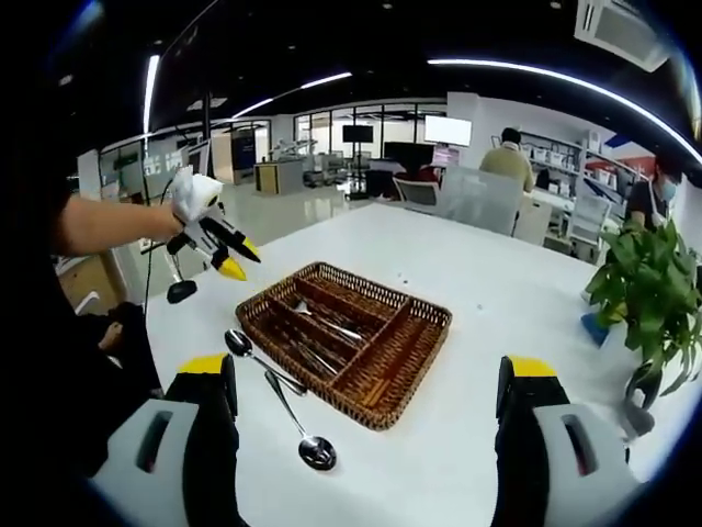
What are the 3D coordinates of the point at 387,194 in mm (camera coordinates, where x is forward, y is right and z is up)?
(4520, 500, 1244)

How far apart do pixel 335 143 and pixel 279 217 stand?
3.571 m

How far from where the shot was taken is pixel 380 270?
660mm

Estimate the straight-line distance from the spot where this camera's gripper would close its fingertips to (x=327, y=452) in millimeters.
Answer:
203

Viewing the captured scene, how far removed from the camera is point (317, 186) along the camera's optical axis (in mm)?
5722

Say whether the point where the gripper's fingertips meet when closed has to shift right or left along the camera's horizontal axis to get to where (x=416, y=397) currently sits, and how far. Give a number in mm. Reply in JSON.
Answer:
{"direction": "right", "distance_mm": 72}

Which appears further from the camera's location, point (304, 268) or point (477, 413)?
point (304, 268)

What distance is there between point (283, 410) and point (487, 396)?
0.324 metres

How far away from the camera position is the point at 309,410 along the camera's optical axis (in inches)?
11.03

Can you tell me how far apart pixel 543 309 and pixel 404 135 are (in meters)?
5.906

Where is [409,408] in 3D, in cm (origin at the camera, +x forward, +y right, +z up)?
(28.7, 7.0, -22.8)

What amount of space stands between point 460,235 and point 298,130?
6762mm

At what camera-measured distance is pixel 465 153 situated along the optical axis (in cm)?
447.0

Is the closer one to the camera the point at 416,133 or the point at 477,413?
the point at 477,413

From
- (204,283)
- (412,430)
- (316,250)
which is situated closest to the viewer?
(412,430)

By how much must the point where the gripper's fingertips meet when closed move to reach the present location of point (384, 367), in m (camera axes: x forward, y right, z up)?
(0.227, 0.025, -0.129)

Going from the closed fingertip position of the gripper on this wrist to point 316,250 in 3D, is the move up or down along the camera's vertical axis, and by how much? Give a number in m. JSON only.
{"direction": "up", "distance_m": 0.075}

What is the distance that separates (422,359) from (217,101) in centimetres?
675.8

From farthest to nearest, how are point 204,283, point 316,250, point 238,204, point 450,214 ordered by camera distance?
point 238,204 → point 450,214 → point 316,250 → point 204,283

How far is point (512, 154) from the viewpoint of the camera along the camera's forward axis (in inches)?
65.33

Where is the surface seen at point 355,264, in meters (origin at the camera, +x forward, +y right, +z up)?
(0.692, -0.021, -0.022)

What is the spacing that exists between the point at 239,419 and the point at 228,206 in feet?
16.640

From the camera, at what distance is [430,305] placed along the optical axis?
0.441 metres

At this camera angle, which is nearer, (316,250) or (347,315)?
(347,315)

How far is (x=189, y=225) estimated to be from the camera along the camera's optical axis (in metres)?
0.281

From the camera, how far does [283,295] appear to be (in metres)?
0.502

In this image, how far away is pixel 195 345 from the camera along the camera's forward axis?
357mm
